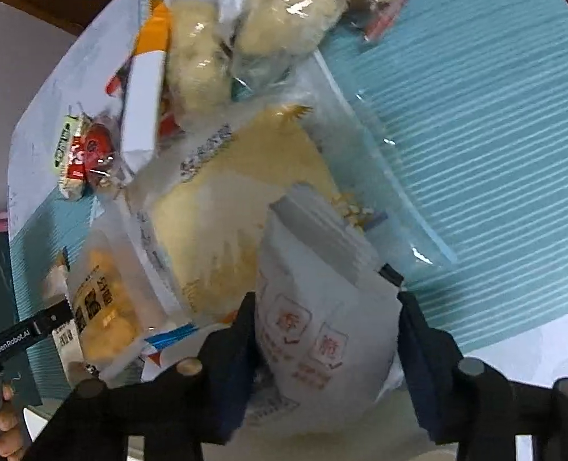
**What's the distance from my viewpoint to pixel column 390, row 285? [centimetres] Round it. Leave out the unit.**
10

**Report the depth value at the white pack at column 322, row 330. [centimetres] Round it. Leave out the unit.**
9

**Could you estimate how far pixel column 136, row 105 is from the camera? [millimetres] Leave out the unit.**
158

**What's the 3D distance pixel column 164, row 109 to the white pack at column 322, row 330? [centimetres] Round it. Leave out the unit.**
19

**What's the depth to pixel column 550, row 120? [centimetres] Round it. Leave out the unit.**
12

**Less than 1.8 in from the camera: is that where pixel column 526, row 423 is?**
no

